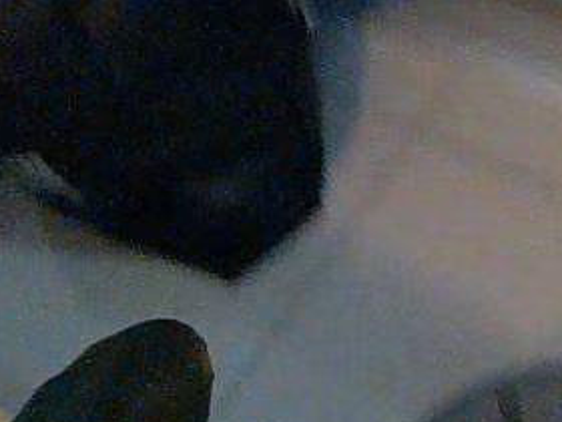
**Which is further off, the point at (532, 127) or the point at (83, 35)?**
point at (532, 127)

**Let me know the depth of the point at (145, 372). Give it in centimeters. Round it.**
9

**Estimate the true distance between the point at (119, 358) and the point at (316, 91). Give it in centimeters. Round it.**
76

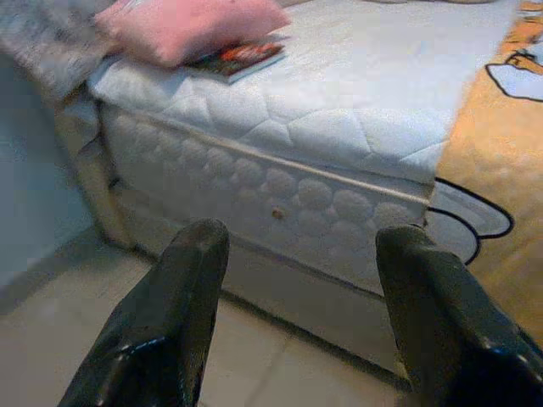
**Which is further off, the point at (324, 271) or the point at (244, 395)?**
point at (244, 395)

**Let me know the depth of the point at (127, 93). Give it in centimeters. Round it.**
73

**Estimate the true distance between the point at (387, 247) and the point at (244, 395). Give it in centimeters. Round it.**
81

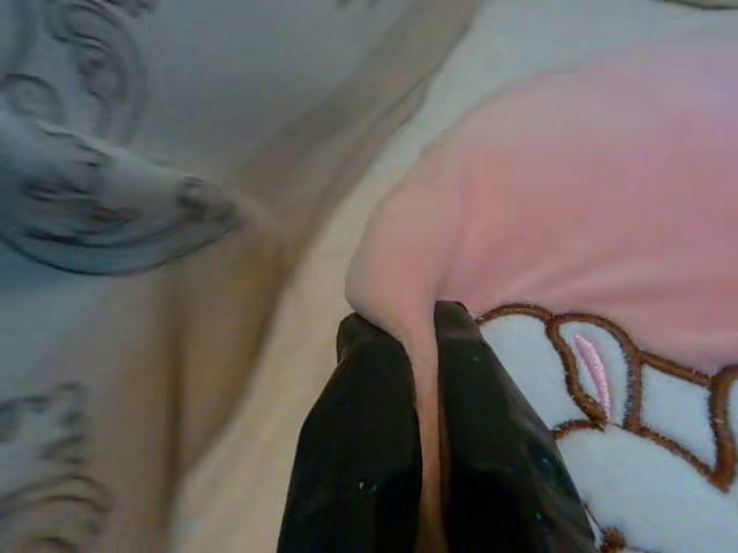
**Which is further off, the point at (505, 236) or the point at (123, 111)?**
point at (123, 111)

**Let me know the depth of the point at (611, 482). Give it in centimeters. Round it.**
8

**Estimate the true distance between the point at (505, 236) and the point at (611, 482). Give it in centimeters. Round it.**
6

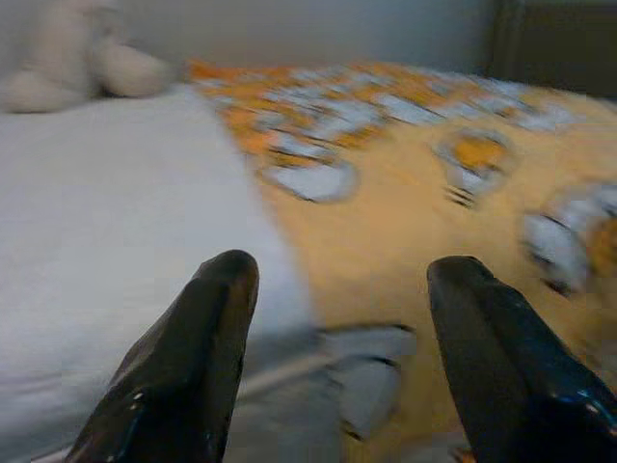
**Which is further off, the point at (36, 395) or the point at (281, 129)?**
point at (281, 129)

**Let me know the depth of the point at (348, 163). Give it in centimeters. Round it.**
62

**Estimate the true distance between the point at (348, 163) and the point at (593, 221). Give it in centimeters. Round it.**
35

